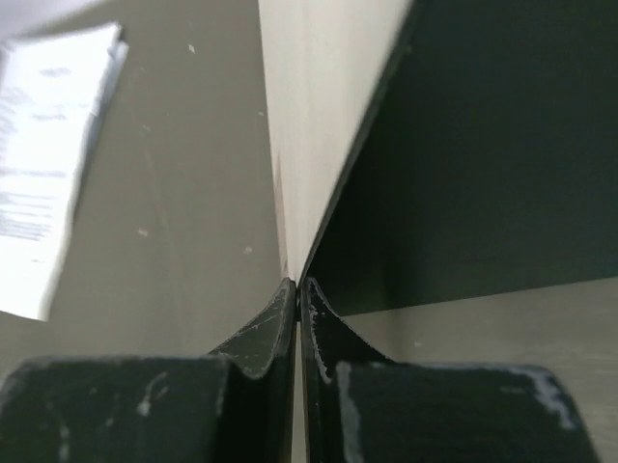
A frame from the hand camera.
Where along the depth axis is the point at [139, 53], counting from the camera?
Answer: 40.0 centimetres
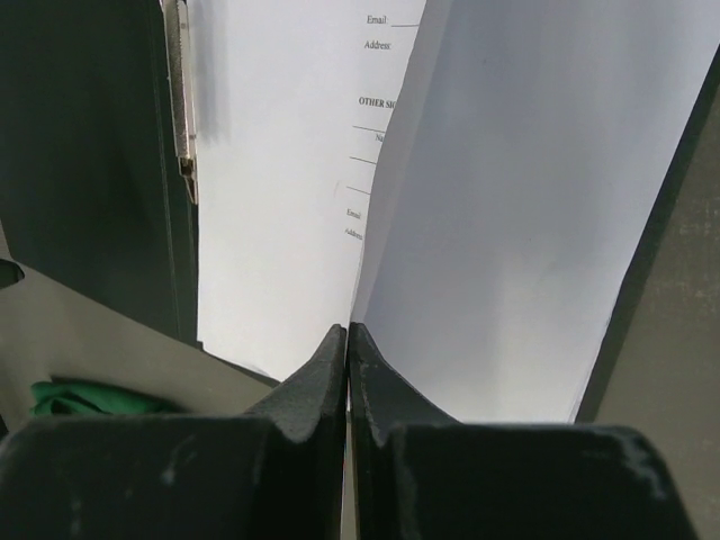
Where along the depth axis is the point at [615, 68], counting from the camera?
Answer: 14.0 centimetres
